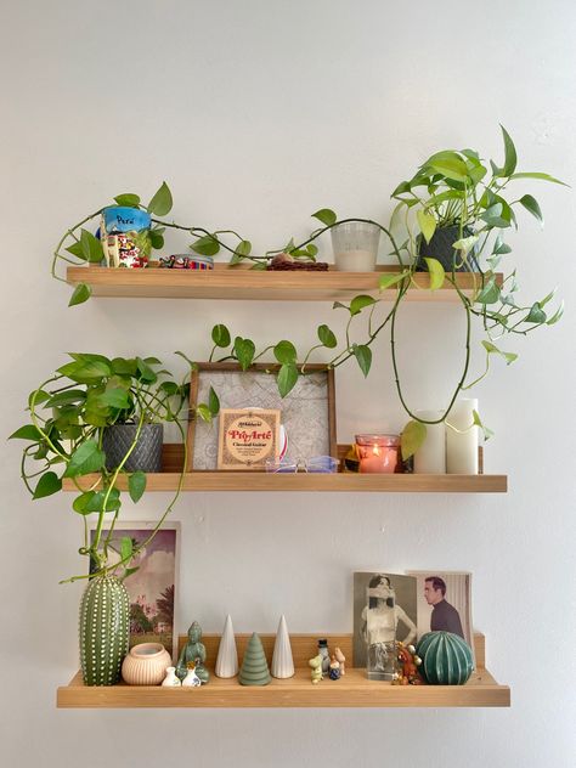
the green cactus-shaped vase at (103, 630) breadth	0.08 m
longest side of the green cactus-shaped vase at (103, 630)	0.19 m
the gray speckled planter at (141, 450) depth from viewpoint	1.59 m
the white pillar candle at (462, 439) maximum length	0.14 m
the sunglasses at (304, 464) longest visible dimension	0.13 m
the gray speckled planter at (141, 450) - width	0.10 m
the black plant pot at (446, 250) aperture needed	0.10 m
